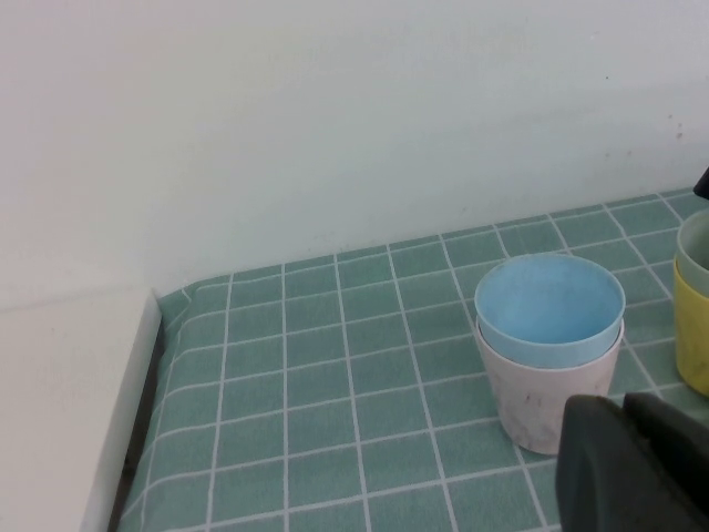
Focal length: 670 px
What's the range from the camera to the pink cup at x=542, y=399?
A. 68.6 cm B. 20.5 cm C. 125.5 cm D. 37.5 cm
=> D
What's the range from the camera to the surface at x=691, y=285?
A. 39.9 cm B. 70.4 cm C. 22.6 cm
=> A
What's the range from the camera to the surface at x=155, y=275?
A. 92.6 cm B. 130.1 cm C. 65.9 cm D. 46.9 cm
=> C
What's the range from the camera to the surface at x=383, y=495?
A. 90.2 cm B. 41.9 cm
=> B
